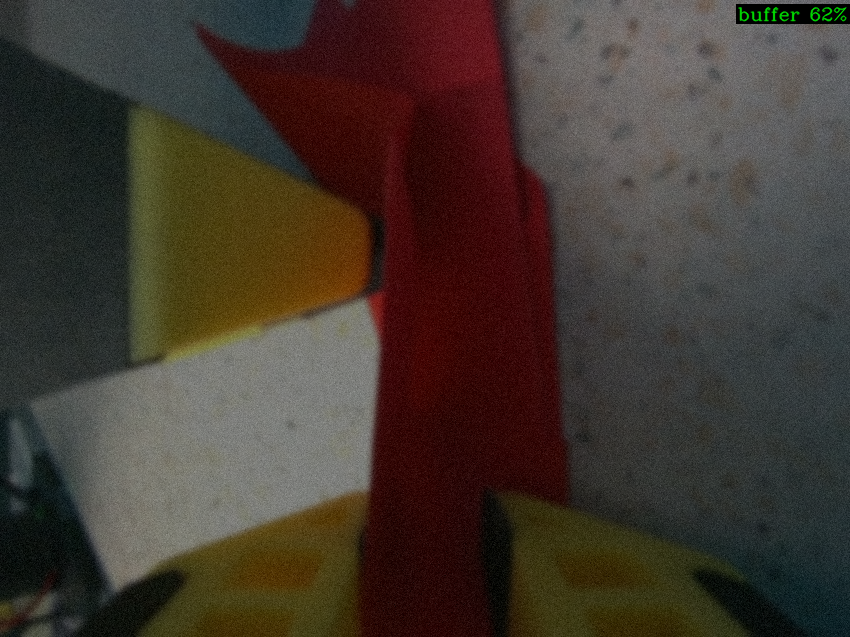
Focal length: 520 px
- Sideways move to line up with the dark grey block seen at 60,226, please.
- 4.9 cm to the left.
